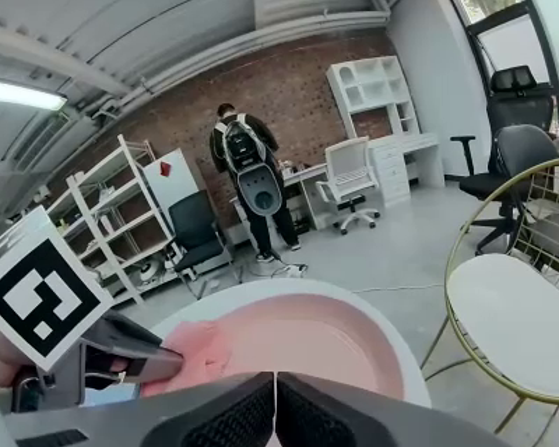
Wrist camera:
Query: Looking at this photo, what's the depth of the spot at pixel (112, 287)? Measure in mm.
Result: Somewhere near 2606 mm.
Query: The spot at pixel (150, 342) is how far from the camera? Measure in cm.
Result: 17.3 cm or so.
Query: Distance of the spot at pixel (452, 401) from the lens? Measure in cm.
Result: Estimated at 43.5 cm.
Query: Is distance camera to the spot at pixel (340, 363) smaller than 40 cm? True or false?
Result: true
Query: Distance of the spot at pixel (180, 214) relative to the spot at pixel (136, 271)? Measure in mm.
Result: They're about 1441 mm apart.
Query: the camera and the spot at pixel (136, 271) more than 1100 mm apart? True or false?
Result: true
